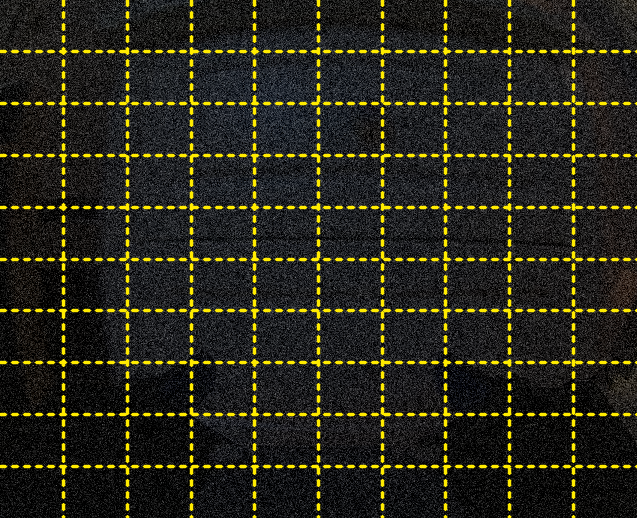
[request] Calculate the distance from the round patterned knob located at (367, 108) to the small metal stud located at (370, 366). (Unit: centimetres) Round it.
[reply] 19
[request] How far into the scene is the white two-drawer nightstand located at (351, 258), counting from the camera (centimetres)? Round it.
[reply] 25
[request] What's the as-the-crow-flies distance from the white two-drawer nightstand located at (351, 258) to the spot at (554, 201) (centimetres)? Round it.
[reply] 19
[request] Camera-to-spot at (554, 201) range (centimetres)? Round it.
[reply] 24
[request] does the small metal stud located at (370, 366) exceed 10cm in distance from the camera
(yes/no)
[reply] Yes
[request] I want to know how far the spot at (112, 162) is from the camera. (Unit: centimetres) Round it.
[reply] 25
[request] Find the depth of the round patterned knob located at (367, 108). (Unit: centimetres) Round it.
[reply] 23
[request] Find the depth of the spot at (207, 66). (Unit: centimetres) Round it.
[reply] 25
